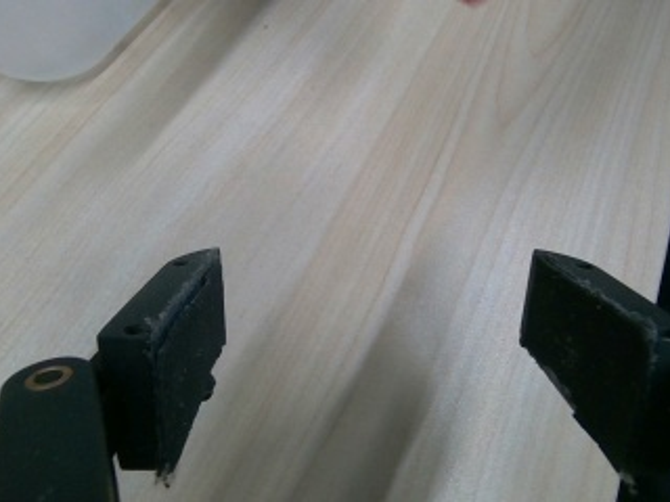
Comparing the point at [627, 170] with the point at [185, 392], the object at greater depth is the point at [627, 170].
Comparing the point at [195, 463] with the point at [467, 128], the object at greater depth is the point at [467, 128].
Seen from the camera, the point at [174, 120] lies at a depth of 148 mm.
